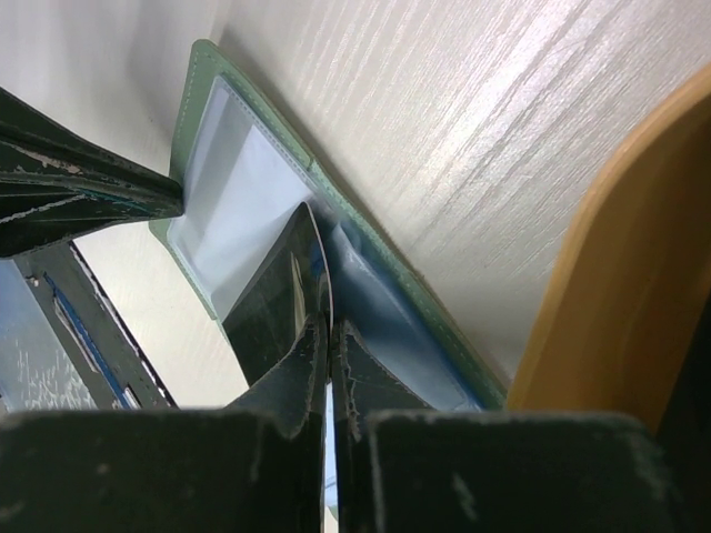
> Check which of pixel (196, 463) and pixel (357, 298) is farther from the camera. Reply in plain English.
Between pixel (196, 463) and pixel (357, 298), the object deeper in the scene is pixel (357, 298).
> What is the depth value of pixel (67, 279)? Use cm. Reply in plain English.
The depth at pixel (67, 279) is 33.7 cm.
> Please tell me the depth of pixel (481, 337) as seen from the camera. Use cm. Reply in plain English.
In this image, the depth of pixel (481, 337) is roughly 12.8 cm.
